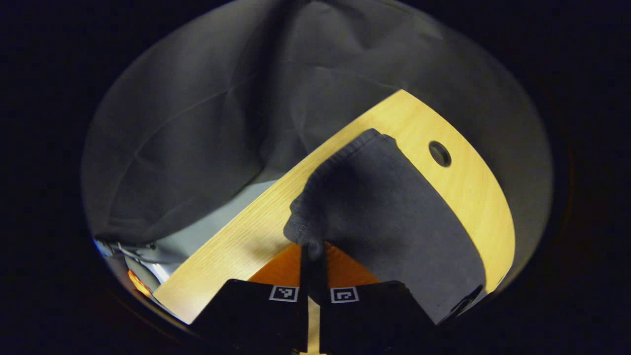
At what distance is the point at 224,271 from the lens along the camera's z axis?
0.375 ft

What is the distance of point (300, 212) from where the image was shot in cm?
13.2

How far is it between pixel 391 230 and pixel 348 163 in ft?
0.285

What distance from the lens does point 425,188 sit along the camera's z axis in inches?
5.78

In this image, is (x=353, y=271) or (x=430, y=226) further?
(x=430, y=226)

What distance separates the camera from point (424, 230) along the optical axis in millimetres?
129

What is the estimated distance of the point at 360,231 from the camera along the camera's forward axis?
0.437ft

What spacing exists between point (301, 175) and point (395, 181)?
0.097m

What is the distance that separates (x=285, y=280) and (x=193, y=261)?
137mm

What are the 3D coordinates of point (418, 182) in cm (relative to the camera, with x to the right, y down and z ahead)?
(11.6, 0.2, 14.9)

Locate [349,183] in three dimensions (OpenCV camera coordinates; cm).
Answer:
(3.4, 0.3, 15.0)

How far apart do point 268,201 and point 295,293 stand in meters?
0.100

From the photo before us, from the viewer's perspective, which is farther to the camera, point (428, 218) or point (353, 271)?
point (428, 218)

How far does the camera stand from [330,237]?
0.434 ft

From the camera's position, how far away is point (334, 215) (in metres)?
0.139

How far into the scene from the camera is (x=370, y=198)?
0.144m

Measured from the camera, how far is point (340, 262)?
9.3cm

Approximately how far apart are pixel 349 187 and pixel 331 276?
0.095 metres

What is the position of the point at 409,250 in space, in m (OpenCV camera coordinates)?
(0.095, 0.080, 0.122)

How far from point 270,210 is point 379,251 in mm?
111

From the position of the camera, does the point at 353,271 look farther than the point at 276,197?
No
